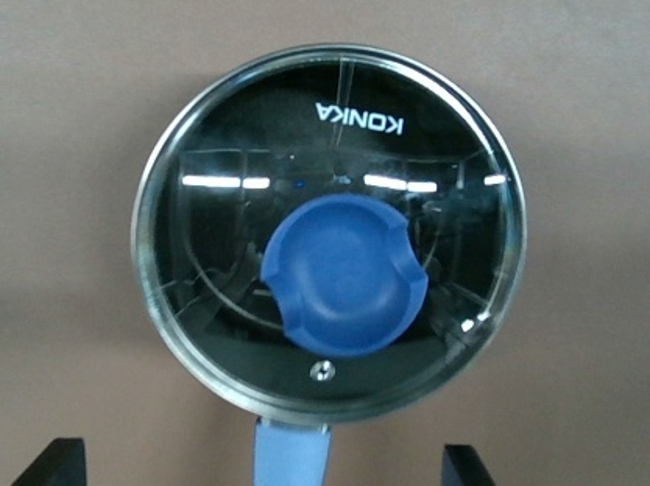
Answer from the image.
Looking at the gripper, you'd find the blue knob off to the right in this shot.
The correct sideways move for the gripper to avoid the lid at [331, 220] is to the left.
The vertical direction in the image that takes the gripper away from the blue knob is down.
